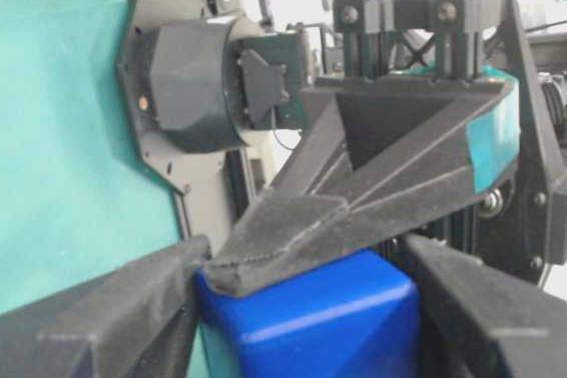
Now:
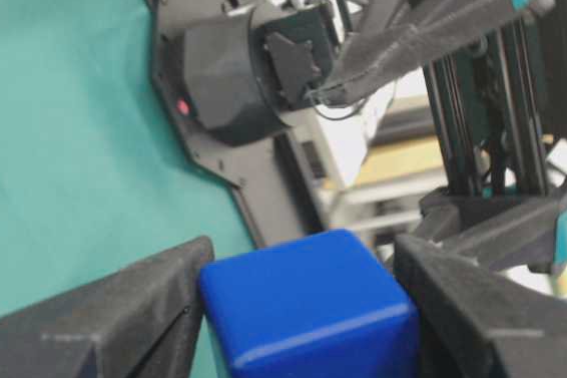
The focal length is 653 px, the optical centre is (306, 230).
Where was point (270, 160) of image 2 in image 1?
[219, 173]
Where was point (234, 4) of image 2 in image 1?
[213, 11]
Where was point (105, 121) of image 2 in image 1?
[60, 102]
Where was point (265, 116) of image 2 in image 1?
[225, 130]
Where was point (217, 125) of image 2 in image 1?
[174, 128]
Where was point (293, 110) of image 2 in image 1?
[253, 130]
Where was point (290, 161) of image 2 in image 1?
[237, 177]
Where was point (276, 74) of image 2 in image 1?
[244, 91]
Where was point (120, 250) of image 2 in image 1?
[50, 237]
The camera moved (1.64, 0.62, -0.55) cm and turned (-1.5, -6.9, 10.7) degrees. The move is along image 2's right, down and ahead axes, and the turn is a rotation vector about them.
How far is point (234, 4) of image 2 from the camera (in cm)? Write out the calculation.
Same point in image 1: (213, 11)
Lens distortion: small
Without the rotation = (213, 11) rotated by (1.5, 6.9, -10.7) degrees = (251, 9)
Shift in x = 251 - 234 = 17 px
Pixels from centre = 251 - 306 = -55 px
Depth = (focal length * move right - pixels from centre * move ahead) / shift = (653 * 1.64 - (-55) * (-0.55)) / 17 = (1070.92 - 30.25) / 17 = 1040.67 / 17 = 61.2 cm
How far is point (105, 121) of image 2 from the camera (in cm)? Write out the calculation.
Same point in image 1: (60, 102)
Lens distortion: small
Without the rotation = (60, 102) rotated by (1.5, 6.9, -10.7) degrees = (125, 129)
Shift in x = 125 - 105 = 20 px
Pixels from centre = 125 - 306 = -181 px
Depth = (focal length * move right - pixels from centre * move ahead) / shift = (653 * 1.64 - (-181) * (-0.55)) / 20 = (1070.92 - 99.55) / 20 = 971.37 / 20 = 48.6 cm
